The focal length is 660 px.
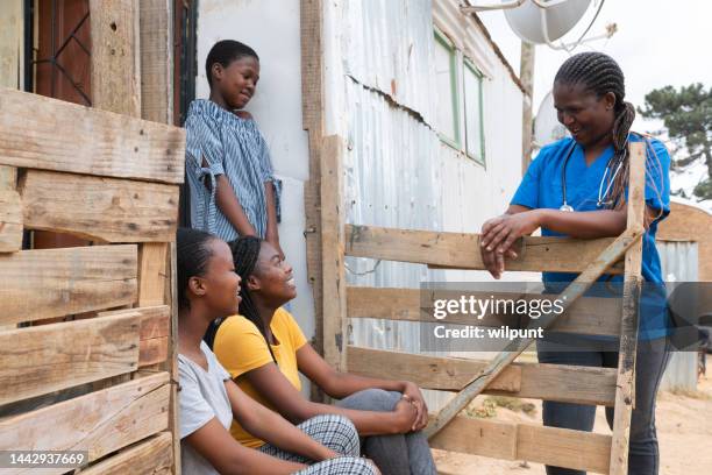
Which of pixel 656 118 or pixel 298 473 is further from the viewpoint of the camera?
pixel 656 118

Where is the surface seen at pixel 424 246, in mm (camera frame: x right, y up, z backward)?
(301, -39, -2908)

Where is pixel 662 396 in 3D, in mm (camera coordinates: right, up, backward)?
(3234, -1675, -6934)

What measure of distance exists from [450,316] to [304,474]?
46.1 inches

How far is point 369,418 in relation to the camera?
99.6 inches

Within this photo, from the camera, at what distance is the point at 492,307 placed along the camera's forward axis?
9.45 ft

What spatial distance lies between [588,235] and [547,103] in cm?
774

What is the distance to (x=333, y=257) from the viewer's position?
10.2 feet

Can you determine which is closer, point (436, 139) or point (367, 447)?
point (367, 447)

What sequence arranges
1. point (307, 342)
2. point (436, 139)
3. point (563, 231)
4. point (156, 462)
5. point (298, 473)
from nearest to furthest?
point (156, 462)
point (298, 473)
point (563, 231)
point (307, 342)
point (436, 139)

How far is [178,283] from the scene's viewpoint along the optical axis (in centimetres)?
219

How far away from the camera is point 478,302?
9.53ft

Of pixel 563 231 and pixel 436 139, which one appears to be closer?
pixel 563 231

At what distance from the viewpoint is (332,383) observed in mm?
2900

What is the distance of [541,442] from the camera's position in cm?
264

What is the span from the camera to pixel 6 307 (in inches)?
51.6

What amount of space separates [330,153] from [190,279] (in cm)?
121

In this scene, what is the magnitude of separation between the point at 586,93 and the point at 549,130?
7.51 meters

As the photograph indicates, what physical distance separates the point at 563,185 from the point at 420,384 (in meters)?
1.07

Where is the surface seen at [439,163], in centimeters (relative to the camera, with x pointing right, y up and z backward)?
(65, 58, -517)

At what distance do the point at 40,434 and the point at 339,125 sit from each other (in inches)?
90.0

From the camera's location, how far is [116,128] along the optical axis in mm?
1562

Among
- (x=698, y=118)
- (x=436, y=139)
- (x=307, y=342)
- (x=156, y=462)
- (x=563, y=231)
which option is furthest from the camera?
(x=698, y=118)
